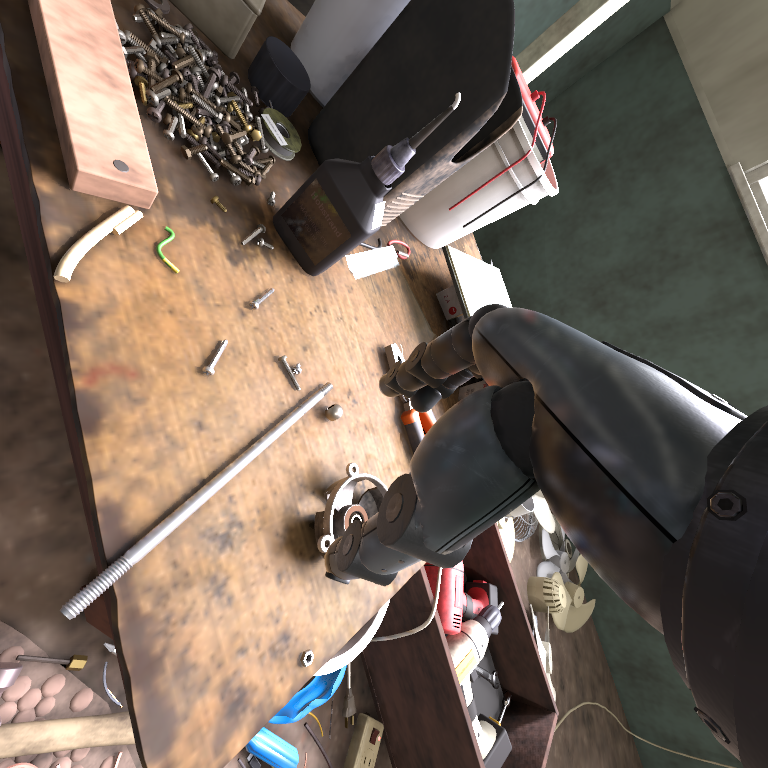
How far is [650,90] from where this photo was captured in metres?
1.211

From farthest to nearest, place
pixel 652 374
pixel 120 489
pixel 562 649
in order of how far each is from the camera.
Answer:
pixel 562 649 → pixel 120 489 → pixel 652 374

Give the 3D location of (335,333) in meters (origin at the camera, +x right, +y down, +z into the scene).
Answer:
(-0.047, -0.049, 0.338)

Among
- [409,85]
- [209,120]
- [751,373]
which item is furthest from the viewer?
[751,373]

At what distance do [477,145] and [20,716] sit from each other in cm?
73.5

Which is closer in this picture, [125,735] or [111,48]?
[111,48]

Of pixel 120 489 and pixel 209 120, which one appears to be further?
pixel 209 120

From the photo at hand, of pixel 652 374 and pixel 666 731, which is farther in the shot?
pixel 666 731

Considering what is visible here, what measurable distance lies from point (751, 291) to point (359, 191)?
1485mm

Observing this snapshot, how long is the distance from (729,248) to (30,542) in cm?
180.9

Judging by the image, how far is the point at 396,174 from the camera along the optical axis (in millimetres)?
260

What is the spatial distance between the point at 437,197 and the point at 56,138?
1.266 feet

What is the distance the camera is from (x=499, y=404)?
0.281ft

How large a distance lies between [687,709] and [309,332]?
210.8 cm

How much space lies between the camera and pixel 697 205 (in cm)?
117.3

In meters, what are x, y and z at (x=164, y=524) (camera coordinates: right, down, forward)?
(-0.118, 0.075, 0.186)

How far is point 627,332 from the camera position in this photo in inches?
52.49

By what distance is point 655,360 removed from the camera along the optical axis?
129.2cm

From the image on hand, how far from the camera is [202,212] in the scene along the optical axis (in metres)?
0.266

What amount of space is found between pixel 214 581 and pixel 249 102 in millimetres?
385

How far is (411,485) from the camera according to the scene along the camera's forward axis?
10.6 centimetres

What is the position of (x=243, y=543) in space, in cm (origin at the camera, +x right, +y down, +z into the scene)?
(-8.9, 10.1, 22.0)

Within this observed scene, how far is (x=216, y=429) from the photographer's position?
228 mm
